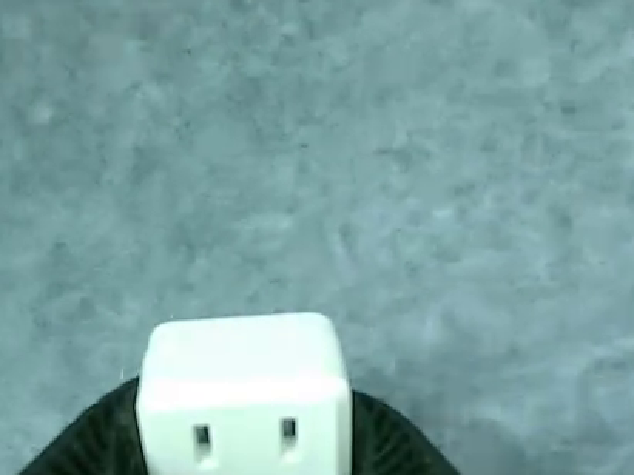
[request] Depth estimate for pixel <156, 424>, please.
[reply] about 10.2 cm
[request] Tell me the distance from the viewpoint to pixel <330, 47>.
[reply] about 13.1 cm
[request] How far is pixel <346, 119> away from pixel <526, 111>?
[reply] about 3.2 cm
[request] Measure how far pixel <398, 330> and pixel <330, 47> are from each other.
[reply] about 5.6 cm
[request] closer one? pixel <526, 111> / pixel <54, 296>
[reply] pixel <526, 111>
[request] Any idea how far pixel <54, 296> is from pixel <156, 424>?
[reply] about 6.1 cm
